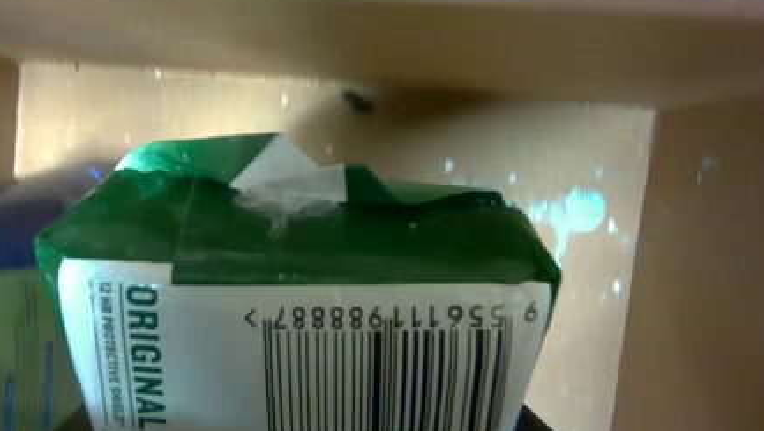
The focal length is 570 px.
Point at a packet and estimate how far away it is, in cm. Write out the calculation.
Position in the image: (309, 304)
Endpoints: (62, 322), (547, 322)
Apparent size = 547 - 62 = 485 px
True size ≈ 5.0 cm
Distance from the camera = focal length * true size / apparent size = 570 * 5.0 / 485 = 5.9 cm
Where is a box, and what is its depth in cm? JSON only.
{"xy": [657, 145], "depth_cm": 14.1}
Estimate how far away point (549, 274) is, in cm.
5.8
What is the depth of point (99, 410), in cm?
6.2
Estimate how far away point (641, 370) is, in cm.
14.1
